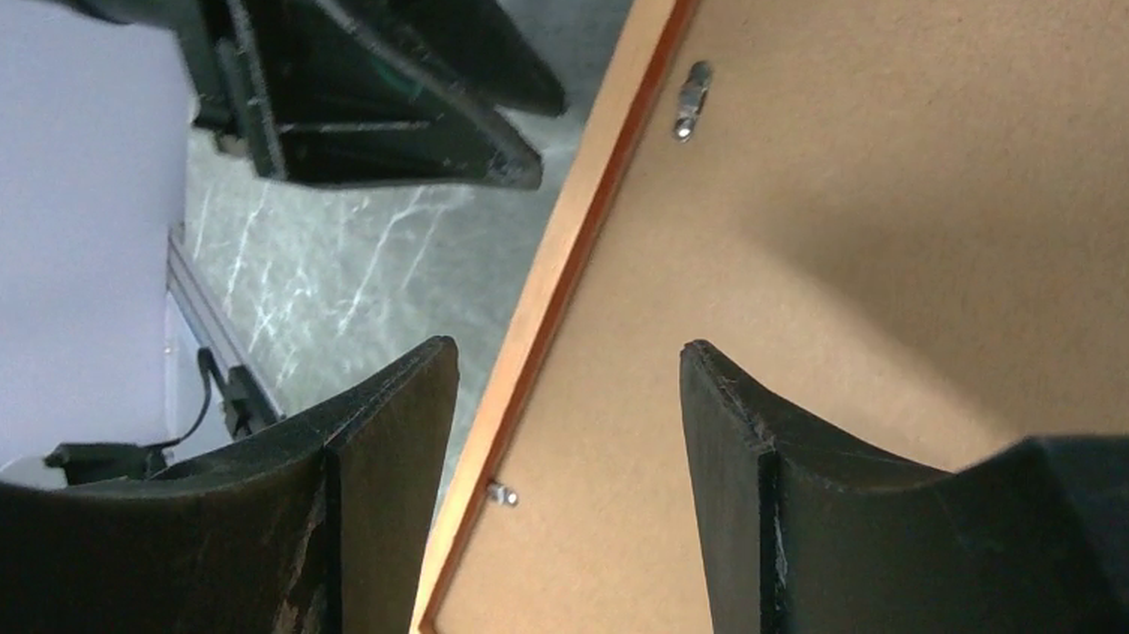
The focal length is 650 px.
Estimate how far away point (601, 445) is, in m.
0.237
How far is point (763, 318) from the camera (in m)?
0.186
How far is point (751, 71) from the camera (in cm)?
17.9
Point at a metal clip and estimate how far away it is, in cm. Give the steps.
Pixel: (694, 90)
Endpoints: (679, 141), (702, 62)
Size in pixels = √((702 − 679)² + (141 − 62)²) = 82 px
True size ≈ 2.4 cm
Distance = focal length × true size ÷ size in pixels = 650 × 2.4 ÷ 82 = 19.0 cm
